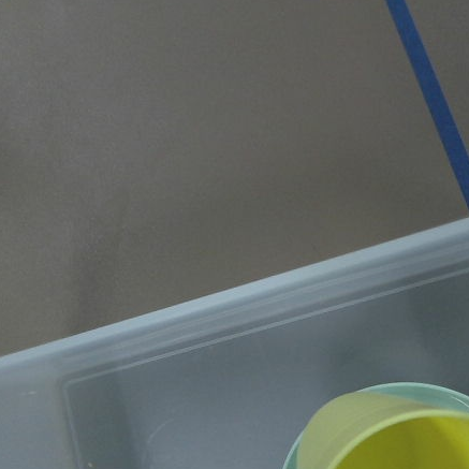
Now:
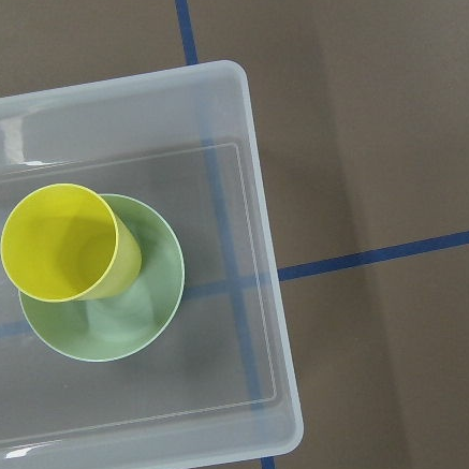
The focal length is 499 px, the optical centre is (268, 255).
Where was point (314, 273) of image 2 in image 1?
out of view
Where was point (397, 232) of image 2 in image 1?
out of view
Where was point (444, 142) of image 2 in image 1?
out of view
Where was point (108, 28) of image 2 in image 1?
[310, 101]
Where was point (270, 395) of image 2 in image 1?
out of view
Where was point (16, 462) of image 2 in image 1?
out of view
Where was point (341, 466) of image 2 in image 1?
out of view
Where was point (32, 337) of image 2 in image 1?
out of view
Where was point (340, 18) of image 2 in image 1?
out of view
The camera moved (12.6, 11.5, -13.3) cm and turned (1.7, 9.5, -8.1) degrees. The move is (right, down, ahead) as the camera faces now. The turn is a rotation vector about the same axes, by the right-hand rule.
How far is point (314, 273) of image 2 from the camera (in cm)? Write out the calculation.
Same point in image 1: out of view, so can't triangulate
Estimated depth ≈ 39.6 cm
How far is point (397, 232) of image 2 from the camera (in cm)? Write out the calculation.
Same point in image 1: out of view, so can't triangulate
Estimated depth ≈ 39.8 cm
